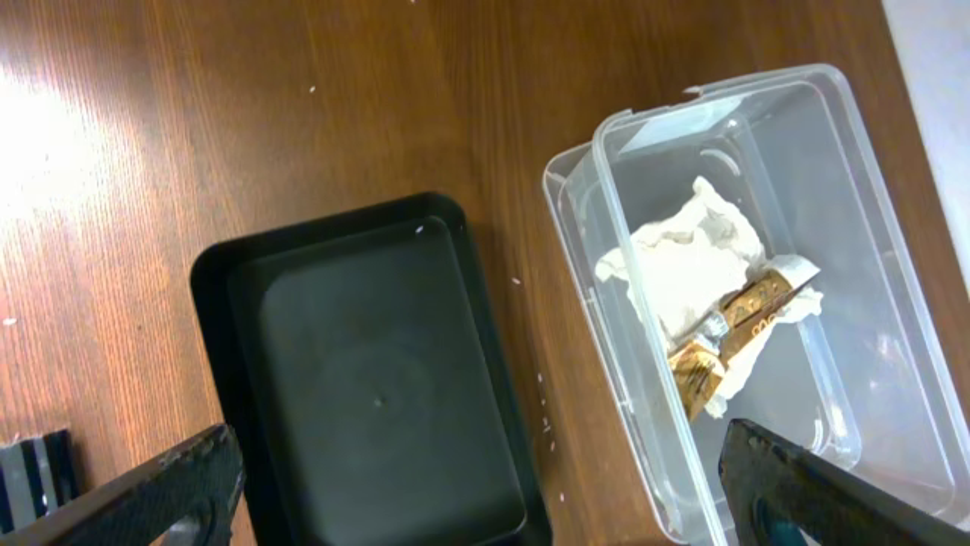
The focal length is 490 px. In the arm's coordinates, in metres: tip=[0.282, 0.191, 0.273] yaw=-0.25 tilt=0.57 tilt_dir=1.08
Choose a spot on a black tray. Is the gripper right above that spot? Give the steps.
Black tray: at (361, 376)
Where the gripper would land: (429, 354)
Gap right in the picture ≈ -0.049 m
Gap up in the picture ≈ -0.017 m
Picture right, in the arm's axes = (cos(yaw), sin(yaw)) = (cos(-0.25), sin(-0.25)) = (0.969, -0.247)
Picture up, in the arm's axes = (-sin(yaw), cos(yaw)) = (0.247, 0.969)
Move = gap right × picture right + gap up × picture up = -0.049 × (0.969, -0.247) + (-0.017) × (0.247, 0.969) = (-0.052, -0.004) m
New position = tip + move = (0.282, 0.191) + (-0.052, -0.004) = (0.230, 0.187) m
Distance to move = √((-0.052)² + (-0.004)²) = 0.052 m
Lined up (within 0.02 m)? 0.052 ≥ 0.02, so no
